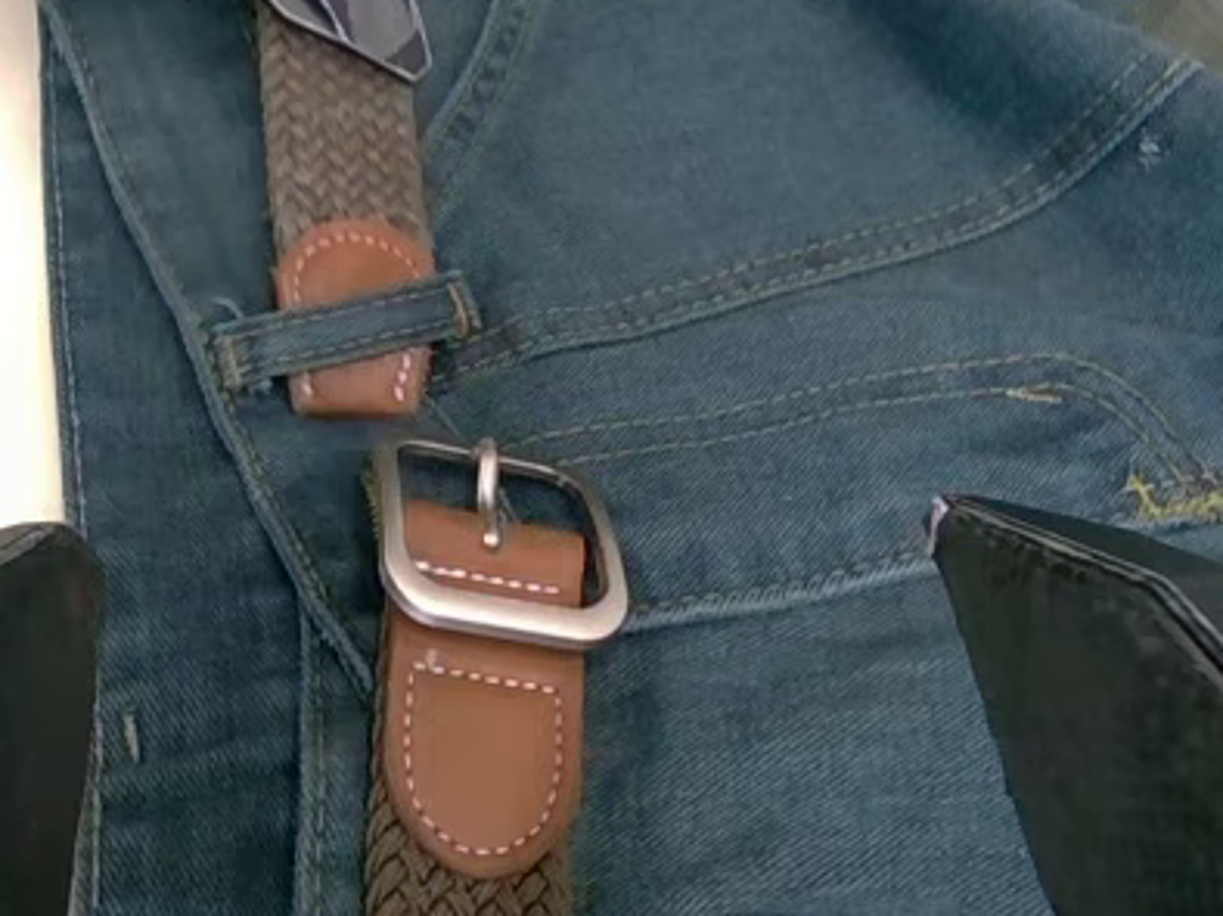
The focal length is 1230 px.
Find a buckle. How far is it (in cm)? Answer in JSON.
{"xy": [445, 607], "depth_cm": 17.7}
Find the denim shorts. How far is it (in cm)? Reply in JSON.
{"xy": [926, 125], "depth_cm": 27.1}
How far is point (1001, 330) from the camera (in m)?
0.237
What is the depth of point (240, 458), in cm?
21.1
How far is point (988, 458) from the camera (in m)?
0.220
